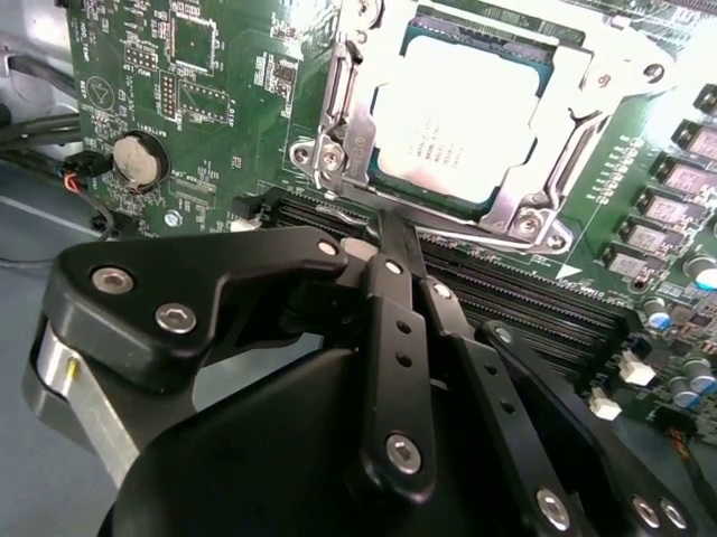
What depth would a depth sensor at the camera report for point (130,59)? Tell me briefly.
About 16.0 cm.
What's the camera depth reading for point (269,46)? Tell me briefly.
Roughly 14.4 cm.
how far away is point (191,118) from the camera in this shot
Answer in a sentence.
The depth is 16.5 cm.
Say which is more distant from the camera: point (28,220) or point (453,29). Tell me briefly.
Farther: point (28,220)
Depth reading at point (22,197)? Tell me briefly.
Looks like 20.8 cm.
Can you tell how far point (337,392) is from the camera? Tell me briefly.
Depth: 7.7 cm.
